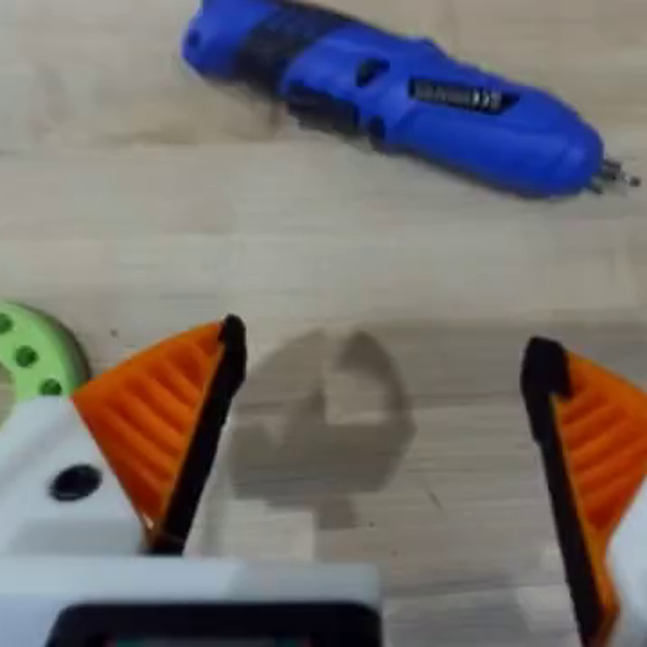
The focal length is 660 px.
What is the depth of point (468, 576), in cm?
31.8
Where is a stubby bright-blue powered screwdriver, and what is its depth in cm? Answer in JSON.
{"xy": [367, 81], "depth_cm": 30.2}
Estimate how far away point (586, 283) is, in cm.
33.6
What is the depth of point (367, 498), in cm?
32.0
